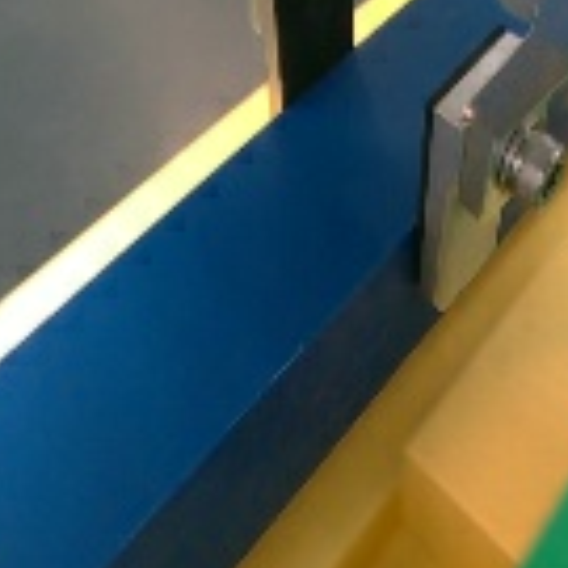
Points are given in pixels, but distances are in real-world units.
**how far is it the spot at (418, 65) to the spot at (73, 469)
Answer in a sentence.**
From the spot at (418, 65) to the spot at (73, 469) it is 0.10 m.

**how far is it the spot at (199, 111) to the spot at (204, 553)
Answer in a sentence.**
From the spot at (199, 111) to the spot at (204, 553) it is 0.20 m.

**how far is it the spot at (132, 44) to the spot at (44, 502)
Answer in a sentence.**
From the spot at (132, 44) to the spot at (44, 502) it is 0.26 m.

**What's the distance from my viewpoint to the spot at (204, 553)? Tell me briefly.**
The spot at (204, 553) sits 0.12 m from the camera.

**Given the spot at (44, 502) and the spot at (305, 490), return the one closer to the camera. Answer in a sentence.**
Between the spot at (44, 502) and the spot at (305, 490), the one that comes first in depth is the spot at (44, 502).

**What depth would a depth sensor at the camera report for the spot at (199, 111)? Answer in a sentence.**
The spot at (199, 111) appears at a camera distance of 0.30 m.

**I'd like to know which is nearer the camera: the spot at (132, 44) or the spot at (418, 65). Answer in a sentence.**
The nearer to the camera, of the spot at (132, 44) and the spot at (418, 65), is the spot at (418, 65).

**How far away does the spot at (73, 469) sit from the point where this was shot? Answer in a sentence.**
From the viewpoint of this photo, the spot at (73, 469) is 0.10 m away.

